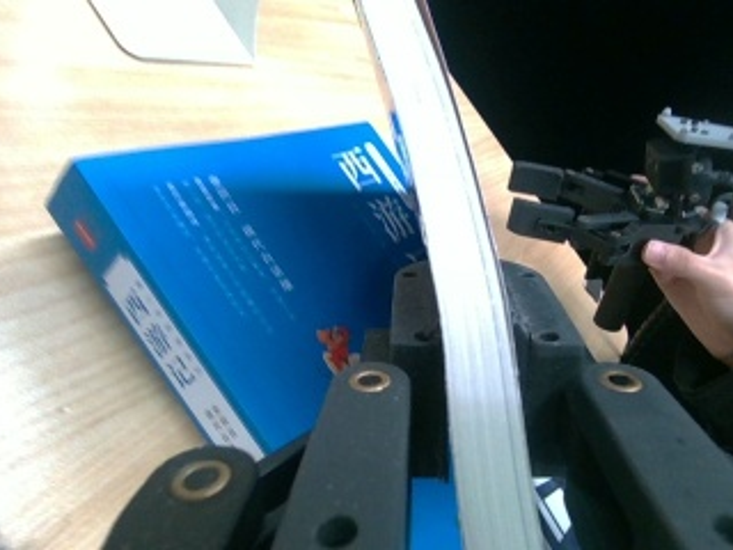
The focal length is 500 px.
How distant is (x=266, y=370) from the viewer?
178 millimetres

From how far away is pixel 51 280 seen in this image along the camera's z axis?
0.194 m

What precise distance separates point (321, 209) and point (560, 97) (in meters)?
1.040

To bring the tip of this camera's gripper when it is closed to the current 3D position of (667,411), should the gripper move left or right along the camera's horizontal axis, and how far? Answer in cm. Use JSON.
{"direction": "right", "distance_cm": 1.7}

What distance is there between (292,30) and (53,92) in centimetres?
20.1

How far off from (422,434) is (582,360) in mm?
27

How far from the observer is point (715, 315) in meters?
0.311

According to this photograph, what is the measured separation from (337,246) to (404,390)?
16.8cm

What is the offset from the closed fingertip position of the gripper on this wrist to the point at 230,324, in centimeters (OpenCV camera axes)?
(-6.8, 1.0, 6.7)

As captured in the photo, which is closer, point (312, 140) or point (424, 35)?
point (424, 35)

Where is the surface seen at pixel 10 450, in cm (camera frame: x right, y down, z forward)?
(-10.9, 5.4, 16.2)

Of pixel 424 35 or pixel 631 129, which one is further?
pixel 631 129

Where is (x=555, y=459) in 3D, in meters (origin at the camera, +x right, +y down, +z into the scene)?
(0.029, 0.029, 0.075)

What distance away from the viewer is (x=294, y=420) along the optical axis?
17.5 cm

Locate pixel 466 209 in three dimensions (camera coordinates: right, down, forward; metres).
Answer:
(0.013, -0.009, 0.064)

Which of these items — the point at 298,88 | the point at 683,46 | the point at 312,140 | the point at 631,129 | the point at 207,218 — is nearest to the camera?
the point at 207,218

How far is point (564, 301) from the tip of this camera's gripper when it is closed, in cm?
38.1

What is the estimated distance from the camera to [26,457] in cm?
16.4

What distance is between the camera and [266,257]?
0.203m

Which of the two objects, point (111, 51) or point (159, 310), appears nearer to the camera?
point (159, 310)

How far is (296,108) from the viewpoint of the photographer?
1.113 feet

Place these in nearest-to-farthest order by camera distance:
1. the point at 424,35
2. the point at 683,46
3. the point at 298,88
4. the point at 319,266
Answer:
the point at 424,35 → the point at 319,266 → the point at 298,88 → the point at 683,46

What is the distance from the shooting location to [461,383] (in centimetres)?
6.0

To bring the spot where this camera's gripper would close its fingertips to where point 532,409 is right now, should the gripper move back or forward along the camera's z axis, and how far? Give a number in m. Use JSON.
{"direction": "back", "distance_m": 0.037}

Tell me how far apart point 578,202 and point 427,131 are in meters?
0.343

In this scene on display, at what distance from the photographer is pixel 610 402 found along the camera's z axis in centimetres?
6.1

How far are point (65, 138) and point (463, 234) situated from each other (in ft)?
0.728
